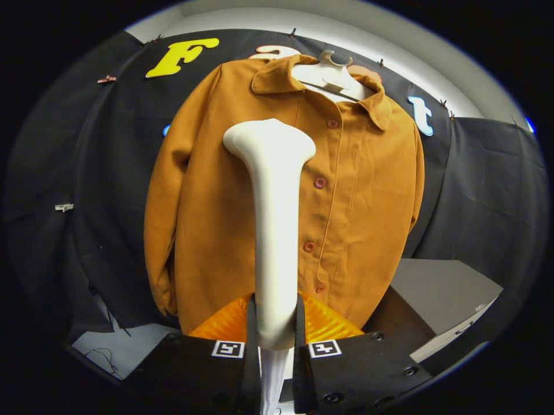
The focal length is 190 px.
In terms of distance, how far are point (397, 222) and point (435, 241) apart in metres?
0.900

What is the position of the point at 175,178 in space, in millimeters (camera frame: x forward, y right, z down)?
(224, -135, -45)

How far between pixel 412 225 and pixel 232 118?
34.2 centimetres

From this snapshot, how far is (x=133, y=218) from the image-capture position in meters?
0.557

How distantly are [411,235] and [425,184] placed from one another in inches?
12.75

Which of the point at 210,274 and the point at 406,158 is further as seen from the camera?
the point at 406,158

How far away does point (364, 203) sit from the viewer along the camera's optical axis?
9.94 inches

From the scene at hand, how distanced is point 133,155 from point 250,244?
629 millimetres

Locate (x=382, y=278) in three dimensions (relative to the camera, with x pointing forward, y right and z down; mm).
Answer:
(263, 179, 136)

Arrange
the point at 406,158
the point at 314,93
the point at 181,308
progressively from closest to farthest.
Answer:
the point at 314,93, the point at 181,308, the point at 406,158

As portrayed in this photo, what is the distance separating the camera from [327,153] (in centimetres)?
24.1

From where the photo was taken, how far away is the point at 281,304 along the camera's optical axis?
10.7cm

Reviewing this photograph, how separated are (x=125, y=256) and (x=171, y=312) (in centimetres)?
53.0

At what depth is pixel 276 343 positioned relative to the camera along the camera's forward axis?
0.096 meters

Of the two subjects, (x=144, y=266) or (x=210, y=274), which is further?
(x=144, y=266)

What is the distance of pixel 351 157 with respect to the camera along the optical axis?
24.5 centimetres

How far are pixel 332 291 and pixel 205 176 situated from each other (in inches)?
10.56

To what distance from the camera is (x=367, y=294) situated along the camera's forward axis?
0.265 m

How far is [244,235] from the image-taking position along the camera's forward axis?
0.785 ft

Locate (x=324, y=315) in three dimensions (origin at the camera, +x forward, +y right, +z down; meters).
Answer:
(0.094, 0.029, 0.075)

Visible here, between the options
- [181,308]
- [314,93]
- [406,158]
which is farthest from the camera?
[406,158]

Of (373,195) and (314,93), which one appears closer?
(314,93)

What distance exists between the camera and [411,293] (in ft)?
0.798
